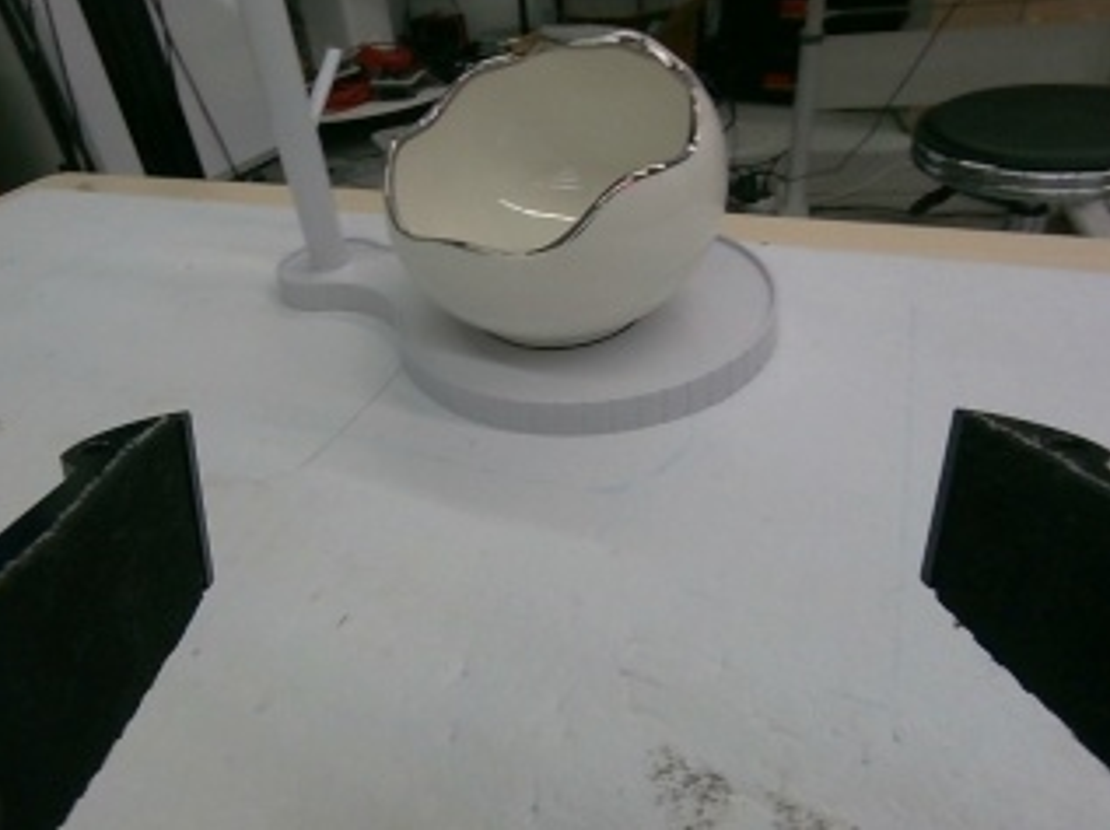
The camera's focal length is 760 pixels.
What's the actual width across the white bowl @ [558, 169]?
12.3 centimeters or so.

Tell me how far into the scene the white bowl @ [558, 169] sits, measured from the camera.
Estimated at 34.4 centimeters.

